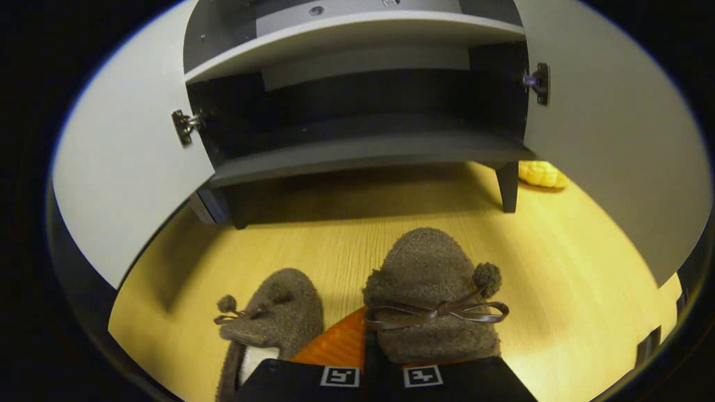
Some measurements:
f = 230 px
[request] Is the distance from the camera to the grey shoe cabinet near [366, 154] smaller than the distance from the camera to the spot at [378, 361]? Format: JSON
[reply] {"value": false}
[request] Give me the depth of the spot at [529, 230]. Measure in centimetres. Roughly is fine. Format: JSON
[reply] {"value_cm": 25}
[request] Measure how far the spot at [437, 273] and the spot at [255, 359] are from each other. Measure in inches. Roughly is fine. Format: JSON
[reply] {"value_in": 7}
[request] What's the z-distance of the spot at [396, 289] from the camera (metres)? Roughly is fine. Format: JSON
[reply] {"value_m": 0.12}
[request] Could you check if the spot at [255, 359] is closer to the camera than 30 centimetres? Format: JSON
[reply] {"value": true}
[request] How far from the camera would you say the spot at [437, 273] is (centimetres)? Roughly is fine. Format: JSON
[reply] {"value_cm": 13}
